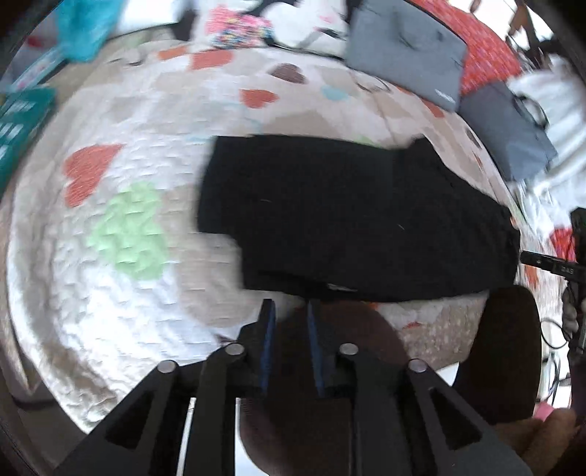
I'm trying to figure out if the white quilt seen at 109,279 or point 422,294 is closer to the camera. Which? white quilt seen at 109,279
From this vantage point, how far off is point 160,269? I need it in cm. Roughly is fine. 16
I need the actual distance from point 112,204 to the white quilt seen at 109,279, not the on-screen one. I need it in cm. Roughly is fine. 7
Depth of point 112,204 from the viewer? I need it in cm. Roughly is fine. 16
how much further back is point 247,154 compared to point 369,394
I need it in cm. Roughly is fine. 15
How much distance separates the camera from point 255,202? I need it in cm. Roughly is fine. 19
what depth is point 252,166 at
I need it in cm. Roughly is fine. 20
